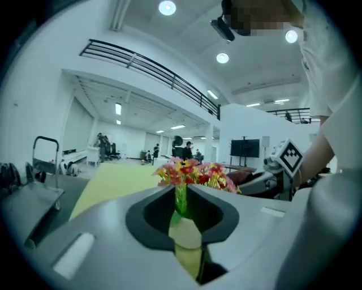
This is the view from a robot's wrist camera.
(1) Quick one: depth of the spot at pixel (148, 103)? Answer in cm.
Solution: Approx. 300.5 cm.
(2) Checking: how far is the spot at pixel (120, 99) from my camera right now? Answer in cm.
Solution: Approx. 267.3 cm.
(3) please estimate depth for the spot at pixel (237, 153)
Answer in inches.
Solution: Approx. 124.5 in.
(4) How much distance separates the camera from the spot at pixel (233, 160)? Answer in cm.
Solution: Approx. 329.9 cm.
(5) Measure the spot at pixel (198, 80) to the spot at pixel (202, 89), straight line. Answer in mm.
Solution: Approx. 541 mm.
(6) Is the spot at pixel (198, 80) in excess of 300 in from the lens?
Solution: No.
